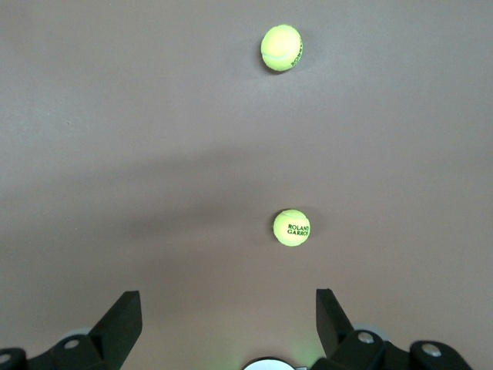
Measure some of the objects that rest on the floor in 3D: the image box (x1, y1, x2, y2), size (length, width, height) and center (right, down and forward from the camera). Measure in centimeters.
yellow tennis ball: [273, 210, 310, 247]; [6.3, 5.9, 6.2]; [8.3, 7.7, 56.3] cm

